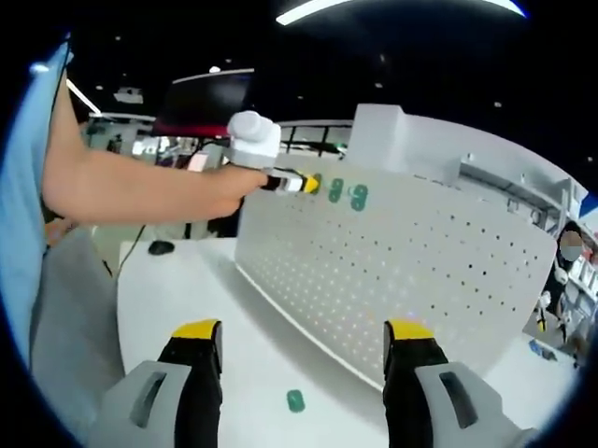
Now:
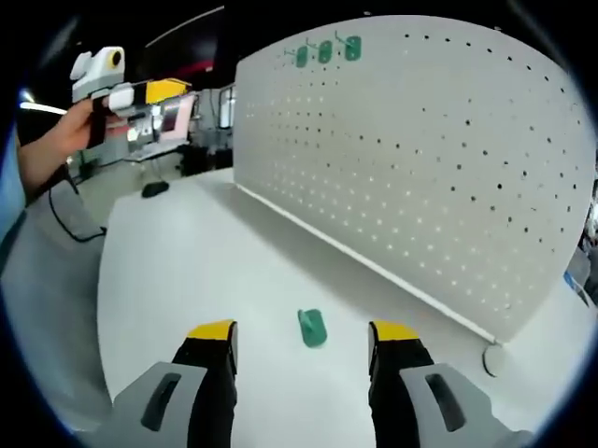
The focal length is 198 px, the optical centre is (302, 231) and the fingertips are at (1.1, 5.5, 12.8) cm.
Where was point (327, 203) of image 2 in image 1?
[317, 302]
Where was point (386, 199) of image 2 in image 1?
[368, 299]
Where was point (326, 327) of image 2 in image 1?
[304, 402]
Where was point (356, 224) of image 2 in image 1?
[337, 324]
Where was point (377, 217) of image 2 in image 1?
[359, 311]
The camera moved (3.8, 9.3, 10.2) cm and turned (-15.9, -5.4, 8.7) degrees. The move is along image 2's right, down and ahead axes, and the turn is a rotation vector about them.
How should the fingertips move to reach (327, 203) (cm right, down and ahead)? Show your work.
Match in image 1: (317, 302)
Lens distortion: too large to triangulate
Estimated depth ≈ 31.2 cm
Right of the camera = (x - centre x) * depth / focal length = (327 - 302) * 31.2 / 198 = 3.9 cm
Down from the camera = (y - centre y) * depth / focal length = (203 - 231) * 31.2 / 198 = -4.4 cm
From the fingertips = (right, down, depth) - fingertips = (3.9, -4.4, 31.2) - (1.1, 5.5, 12.8) = (2.8, -9.9, 18.4) cm
Would the fingertips close on that exact spot? no
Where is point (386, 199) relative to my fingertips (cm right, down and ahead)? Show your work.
Match in image 1: (368, 299)
Lens distortion: too large to triangulate
Estimated depth ≈ 23.4 cm
Right of the camera ≈ 10.7 cm
Down from the camera ≈ -4.1 cm
From the fingertips = (right, down, depth) - fingertips = (10.7, -4.1, 23.4) - (1.1, 5.5, 12.8) = (9.6, -9.6, 10.6) cm
Would the fingertips close on that exact spot? no
